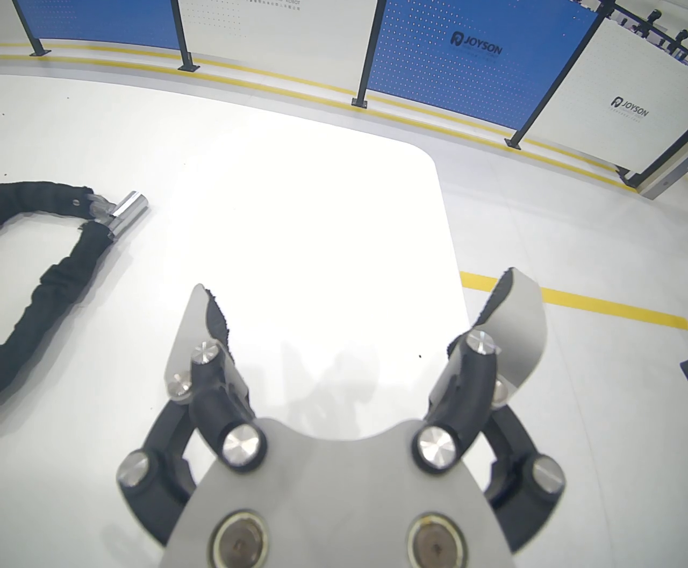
Is point (155,488) nearer the camera than point (195,277) is?
Answer:
yep
Is point (425,76) nearer the camera than point (578,326) is?
Answer:
nope
Is point (481,248) nearer the camera than point (460,115) is?
Answer:
yep
Straight-line distance, point (481,248) to point (195,277)? I need it in meters. Number only.
Answer:
1.50
please estimate depth for point (554,356)
I need it in meters. Number only.
Answer:
1.11
How far apart, point to point, are point (460,115) and point (554,356)? I need it in meters. Number only.
Answer:
2.09
